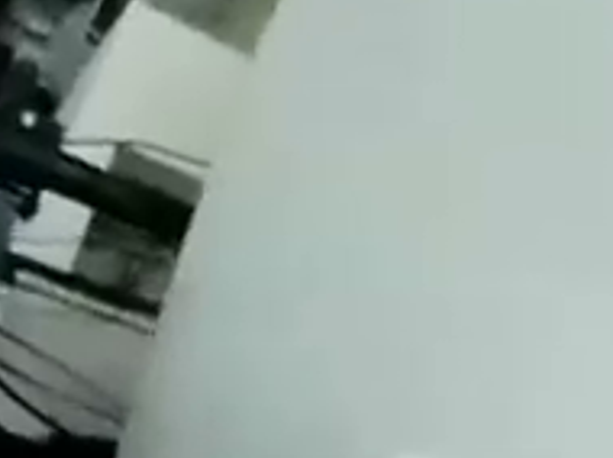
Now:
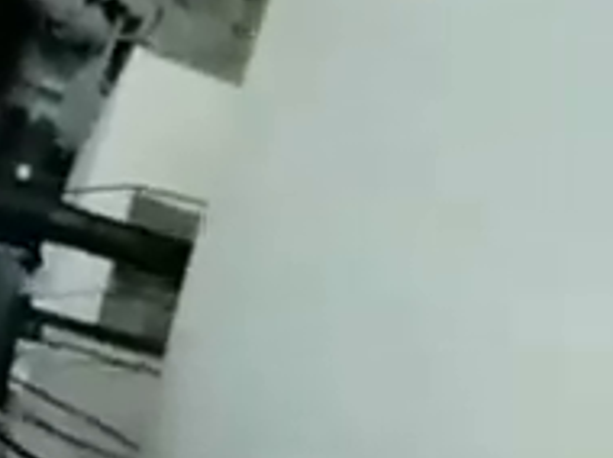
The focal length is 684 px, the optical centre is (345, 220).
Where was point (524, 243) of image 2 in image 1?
[543, 249]
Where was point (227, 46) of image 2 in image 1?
[216, 4]
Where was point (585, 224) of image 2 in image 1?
[603, 239]
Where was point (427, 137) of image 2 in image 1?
[452, 136]
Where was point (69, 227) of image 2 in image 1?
[70, 178]
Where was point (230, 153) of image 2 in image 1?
[238, 121]
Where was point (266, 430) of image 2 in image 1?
[266, 396]
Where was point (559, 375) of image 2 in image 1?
[569, 372]
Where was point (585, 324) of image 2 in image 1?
[596, 329]
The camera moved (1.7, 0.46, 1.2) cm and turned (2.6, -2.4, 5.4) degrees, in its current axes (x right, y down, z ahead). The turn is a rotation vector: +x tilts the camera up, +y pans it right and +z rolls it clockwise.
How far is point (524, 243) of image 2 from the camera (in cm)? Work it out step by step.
In image 1: (543, 249)
Lens distortion: too large to triangulate
Depth ≈ 15.3 cm
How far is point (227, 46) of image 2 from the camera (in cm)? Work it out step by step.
In image 1: (216, 4)
Lens distortion: too large to triangulate
Depth ≈ 439.6 cm
